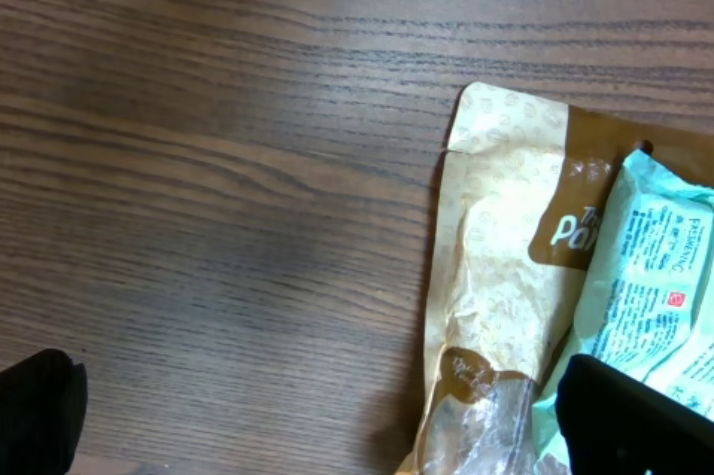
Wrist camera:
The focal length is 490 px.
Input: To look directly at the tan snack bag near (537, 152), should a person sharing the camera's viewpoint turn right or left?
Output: right
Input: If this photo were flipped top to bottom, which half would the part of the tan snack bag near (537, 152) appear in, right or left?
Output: right
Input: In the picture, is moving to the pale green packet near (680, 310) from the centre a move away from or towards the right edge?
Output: towards
